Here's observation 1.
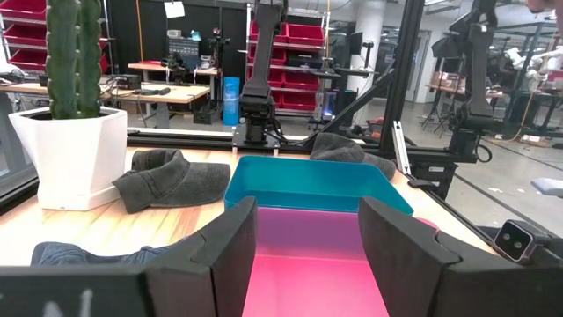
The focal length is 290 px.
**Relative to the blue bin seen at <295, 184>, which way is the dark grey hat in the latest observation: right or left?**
left

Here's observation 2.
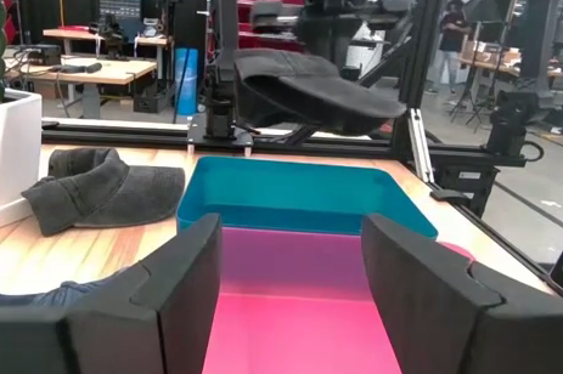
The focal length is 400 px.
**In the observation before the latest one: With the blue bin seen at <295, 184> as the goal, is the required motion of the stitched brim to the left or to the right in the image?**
right

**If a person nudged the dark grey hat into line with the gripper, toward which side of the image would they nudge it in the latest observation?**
right

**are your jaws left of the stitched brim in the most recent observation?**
No

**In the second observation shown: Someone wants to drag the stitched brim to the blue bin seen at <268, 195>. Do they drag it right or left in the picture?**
right

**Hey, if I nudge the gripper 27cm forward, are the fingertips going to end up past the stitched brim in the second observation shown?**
No

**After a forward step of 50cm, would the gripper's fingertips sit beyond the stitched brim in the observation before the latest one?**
Yes

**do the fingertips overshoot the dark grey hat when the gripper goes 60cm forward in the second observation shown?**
Yes

